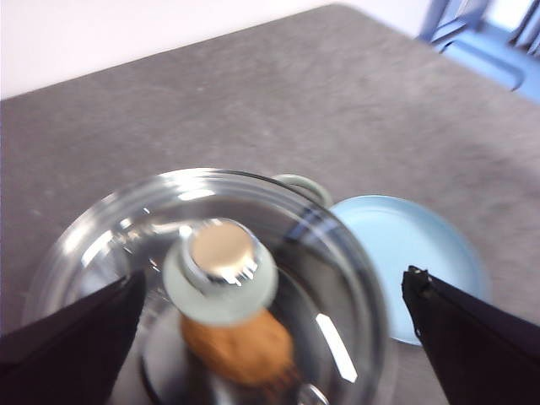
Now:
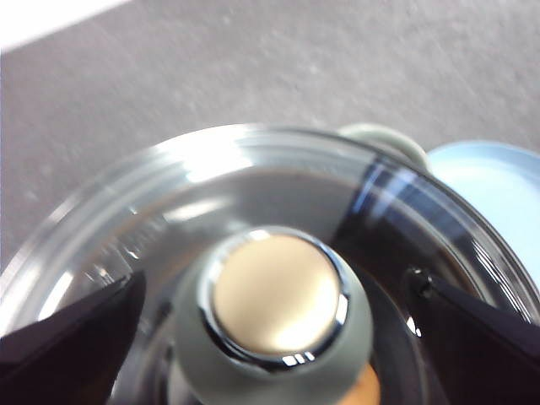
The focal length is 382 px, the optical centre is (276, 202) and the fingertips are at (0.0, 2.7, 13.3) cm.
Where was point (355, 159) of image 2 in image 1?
[282, 196]
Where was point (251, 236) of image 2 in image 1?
[212, 222]
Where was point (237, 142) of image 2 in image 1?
[204, 177]
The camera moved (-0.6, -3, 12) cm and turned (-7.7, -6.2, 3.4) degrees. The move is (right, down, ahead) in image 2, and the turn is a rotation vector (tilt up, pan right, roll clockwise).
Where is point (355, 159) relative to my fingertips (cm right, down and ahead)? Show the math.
Match in image 1: (282, 196)
Lens distortion: small
Corrected for the turn = (282, 196) rotated by (7.7, 6.2, -3.4) degrees = (322, 142)
Disparity in x = 322 - 355 = -33 px
Pixels from centre = 322 - 276 = 46 px
Depth = (focal length × move right - pixels from centre × move ahead) / disparity = (382 × (-0.6) - 46 × 12) / (-33) = (-229.2 - 552) / (-33) = -781.2 / (-33) = 23.7 cm
Right of the camera = (x - centre x) × depth / focal length = (355 - 276) × 23.7 / 382 = 4.9 cm
Down from the camera = (y - centre y) × depth / focal length = (159 - 202) × 23.7 / 382 = -2.7 cm
Offset = (right, down, depth) - fingertips = (4.9, -2.7, 23.7) - (0.0, 2.7, 13.3) = (4.9, -5.4, 10.4) cm
Between the fingers? no
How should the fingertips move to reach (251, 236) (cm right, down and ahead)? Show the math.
Match in image 1: (212, 222)
Lens distortion: small
Corrected for the turn = (212, 222) rotated by (7.7, 6.2, -3.4) degrees = (254, 173)
Disparity in y = 173 - 236 = -63 px
Pixels from centre = 173 - 202 = -29 px
Depth = (focal length × move down - pixels from centre × move ahead) / disparity = (382 × (-3) - (-29) × 12) / (-63) = (-1146 - (-348)) / (-63) = -798 / (-63) = 12.7 cm
Right of the camera = (x - centre x) × depth / focal length = (251 - 276) × 12.7 / 382 = -0.8 cm
Down from the camera = (y - centre y) × depth / focal length = (236 - 202) × 12.7 / 382 = 1.1 cm
Offset = (right, down, depth) - fingertips = (-0.8, 1.1, 12.7) - (0.0, 2.7, 13.3) = (-0.8, -1.6, -0.6) cm
Between the fingers? maybe
